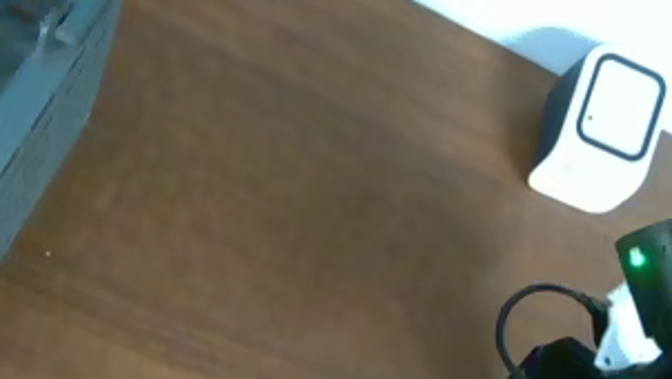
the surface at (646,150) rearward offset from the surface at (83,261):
5.6 in.
